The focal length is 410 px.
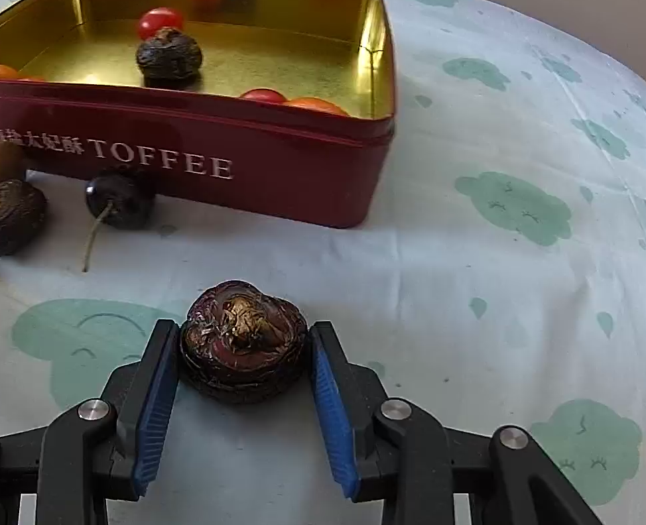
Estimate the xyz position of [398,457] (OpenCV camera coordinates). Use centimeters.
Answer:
(1.6, 3.8, 7.4)

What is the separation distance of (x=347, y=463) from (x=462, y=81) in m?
0.269

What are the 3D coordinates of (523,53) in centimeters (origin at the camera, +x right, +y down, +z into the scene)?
(21.2, -19.8, 33.6)

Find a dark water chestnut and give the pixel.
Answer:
(243, 333)

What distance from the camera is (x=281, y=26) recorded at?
25.9 centimetres

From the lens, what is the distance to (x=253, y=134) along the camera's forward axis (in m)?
0.131

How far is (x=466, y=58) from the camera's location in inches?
11.49

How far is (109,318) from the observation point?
4.90 inches

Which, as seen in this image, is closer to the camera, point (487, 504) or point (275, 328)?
point (487, 504)

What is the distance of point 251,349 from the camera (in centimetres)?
10.5

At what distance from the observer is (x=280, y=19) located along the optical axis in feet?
0.834

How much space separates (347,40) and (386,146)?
0.559ft

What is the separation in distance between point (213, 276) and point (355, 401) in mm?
77

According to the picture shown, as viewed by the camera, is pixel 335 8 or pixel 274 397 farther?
pixel 335 8

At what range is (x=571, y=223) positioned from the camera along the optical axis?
19.5 cm

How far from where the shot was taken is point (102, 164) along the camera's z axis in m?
0.148

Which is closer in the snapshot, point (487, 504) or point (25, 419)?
point (487, 504)

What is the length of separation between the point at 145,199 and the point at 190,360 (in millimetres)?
65
